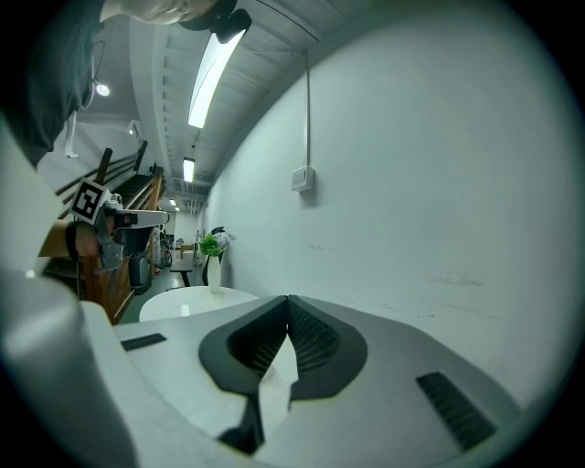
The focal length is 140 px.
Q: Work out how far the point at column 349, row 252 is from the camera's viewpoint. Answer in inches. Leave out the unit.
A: 15.1
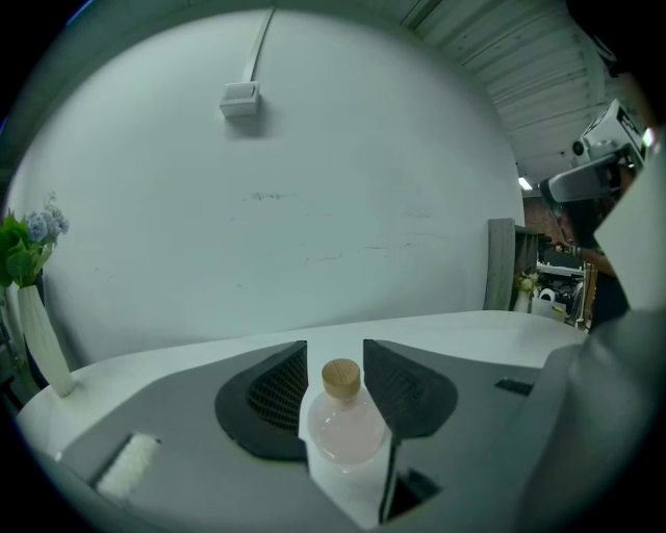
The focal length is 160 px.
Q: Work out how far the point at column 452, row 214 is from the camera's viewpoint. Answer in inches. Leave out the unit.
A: 18.5
